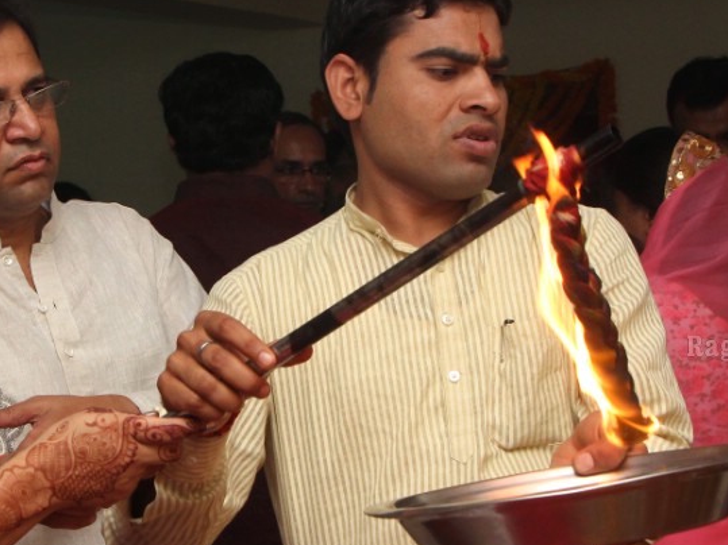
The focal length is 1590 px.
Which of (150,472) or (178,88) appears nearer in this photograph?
(150,472)

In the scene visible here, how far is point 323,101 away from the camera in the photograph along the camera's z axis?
8.67 meters

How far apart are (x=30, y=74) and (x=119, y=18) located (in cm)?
737

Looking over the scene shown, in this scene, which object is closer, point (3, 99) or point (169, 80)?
point (3, 99)

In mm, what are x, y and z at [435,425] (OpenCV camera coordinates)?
(86, 187, 1945)

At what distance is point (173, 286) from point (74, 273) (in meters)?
0.17

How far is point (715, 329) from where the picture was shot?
301 cm

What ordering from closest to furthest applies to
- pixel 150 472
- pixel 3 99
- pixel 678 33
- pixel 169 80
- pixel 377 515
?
pixel 377 515 → pixel 150 472 → pixel 3 99 → pixel 169 80 → pixel 678 33

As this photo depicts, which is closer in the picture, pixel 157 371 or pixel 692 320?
pixel 157 371

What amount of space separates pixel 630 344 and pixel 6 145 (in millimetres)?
908

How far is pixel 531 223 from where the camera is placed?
2.13 metres

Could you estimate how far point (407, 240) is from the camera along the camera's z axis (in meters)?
2.11

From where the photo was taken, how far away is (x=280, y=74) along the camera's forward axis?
932 centimetres

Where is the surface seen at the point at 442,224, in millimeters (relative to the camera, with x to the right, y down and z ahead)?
(103, -63, 2127)

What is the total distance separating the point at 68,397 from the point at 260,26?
294 inches

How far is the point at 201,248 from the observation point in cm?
318

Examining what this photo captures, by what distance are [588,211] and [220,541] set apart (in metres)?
1.08

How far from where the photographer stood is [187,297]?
2.44m

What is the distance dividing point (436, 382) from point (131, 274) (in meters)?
0.62

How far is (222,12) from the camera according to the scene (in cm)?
866

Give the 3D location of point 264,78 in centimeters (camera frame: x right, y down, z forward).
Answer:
(-22, -43, 354)

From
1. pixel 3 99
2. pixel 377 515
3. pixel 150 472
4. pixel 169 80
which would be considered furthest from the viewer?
pixel 169 80

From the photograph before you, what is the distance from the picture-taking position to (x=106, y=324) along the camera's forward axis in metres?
2.30
